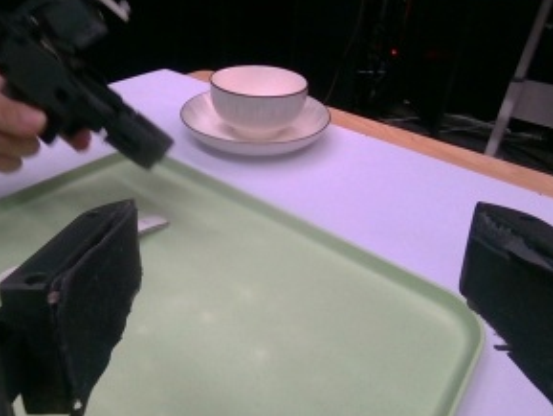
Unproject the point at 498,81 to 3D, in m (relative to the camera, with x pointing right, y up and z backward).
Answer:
(1.034, 0.590, -1.969)

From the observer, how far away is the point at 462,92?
2068 millimetres

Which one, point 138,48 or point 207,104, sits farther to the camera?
point 138,48

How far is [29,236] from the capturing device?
1.097 feet

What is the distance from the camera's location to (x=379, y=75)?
2.17m

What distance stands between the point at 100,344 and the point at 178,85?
0.63 metres

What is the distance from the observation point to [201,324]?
0.27 metres

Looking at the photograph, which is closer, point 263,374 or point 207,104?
point 263,374

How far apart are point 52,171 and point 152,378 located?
0.921ft

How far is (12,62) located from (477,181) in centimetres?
44.0

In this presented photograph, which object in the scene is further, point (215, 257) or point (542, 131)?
point (542, 131)

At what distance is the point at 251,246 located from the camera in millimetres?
342

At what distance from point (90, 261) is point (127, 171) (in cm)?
38.1

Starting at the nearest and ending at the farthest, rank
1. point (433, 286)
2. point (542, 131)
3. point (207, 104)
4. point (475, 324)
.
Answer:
point (475, 324)
point (433, 286)
point (207, 104)
point (542, 131)

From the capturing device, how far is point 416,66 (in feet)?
7.02

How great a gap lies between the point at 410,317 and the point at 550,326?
9.12 inches

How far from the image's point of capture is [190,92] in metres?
0.63

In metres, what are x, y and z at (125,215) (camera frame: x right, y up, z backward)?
(-0.031, -0.002, -0.083)

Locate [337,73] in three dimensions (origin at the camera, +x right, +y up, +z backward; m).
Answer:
(0.263, 0.579, -1.804)

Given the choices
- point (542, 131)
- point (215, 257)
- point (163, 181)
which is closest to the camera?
point (215, 257)

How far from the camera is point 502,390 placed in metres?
0.25

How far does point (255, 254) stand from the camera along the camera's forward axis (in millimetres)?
335

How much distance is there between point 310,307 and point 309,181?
0.581ft
